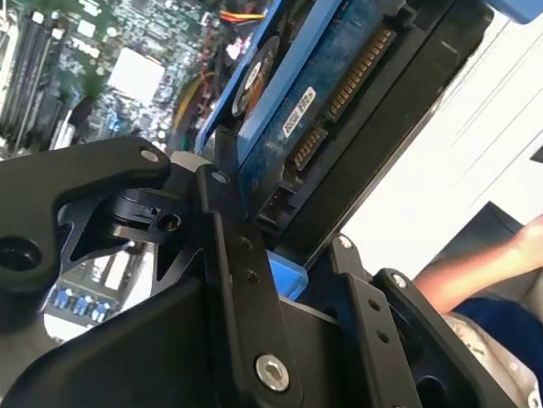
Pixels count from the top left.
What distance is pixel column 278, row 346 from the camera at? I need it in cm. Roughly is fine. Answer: That's 7 cm.
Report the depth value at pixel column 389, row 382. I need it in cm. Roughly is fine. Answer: I'd say 7 cm.
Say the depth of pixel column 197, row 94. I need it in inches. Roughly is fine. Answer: It's about 15 in away.
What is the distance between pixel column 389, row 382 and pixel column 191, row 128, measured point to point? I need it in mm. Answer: Estimated: 340 mm.
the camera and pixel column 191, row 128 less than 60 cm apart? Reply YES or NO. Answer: YES
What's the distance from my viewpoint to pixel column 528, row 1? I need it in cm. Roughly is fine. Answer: Roughly 8 cm from the viewpoint.
